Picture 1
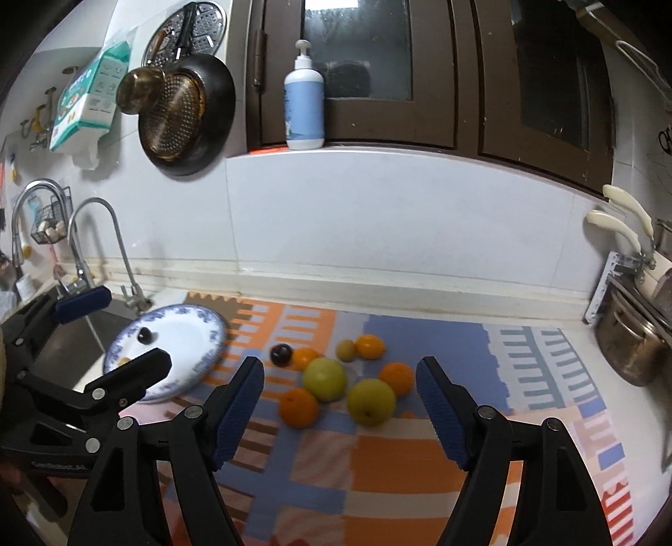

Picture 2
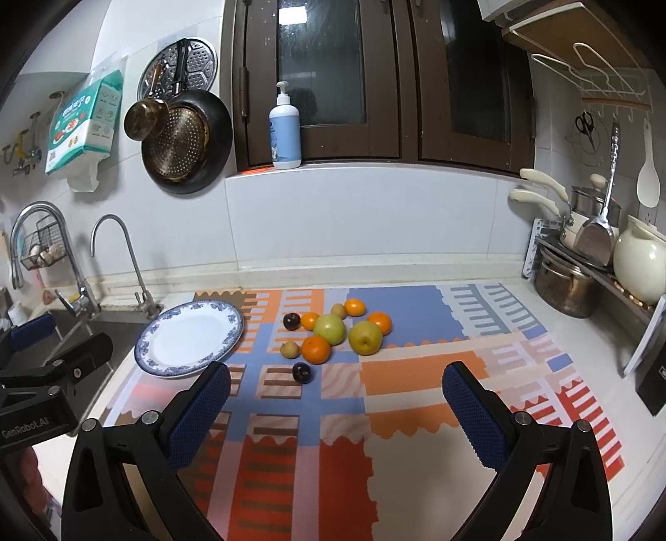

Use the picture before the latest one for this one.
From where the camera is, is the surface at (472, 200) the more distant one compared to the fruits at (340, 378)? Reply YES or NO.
YES
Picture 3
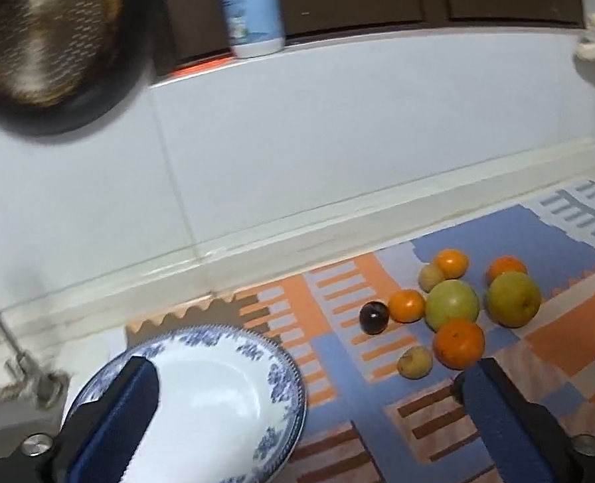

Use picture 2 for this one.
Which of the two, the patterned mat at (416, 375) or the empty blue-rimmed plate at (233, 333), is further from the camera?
the empty blue-rimmed plate
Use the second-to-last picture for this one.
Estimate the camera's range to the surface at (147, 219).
about 18.9 inches
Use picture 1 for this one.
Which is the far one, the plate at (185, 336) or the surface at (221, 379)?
the plate at (185, 336)
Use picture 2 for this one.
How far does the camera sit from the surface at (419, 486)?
about 7.4 inches
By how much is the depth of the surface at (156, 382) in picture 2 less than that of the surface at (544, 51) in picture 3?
7.1 inches
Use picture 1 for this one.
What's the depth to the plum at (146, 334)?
about 12.6 inches
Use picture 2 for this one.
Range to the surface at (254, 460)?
about 8.7 inches
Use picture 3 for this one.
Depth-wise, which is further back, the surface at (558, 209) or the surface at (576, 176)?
the surface at (576, 176)
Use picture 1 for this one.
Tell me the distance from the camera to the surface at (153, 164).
about 13.6 inches
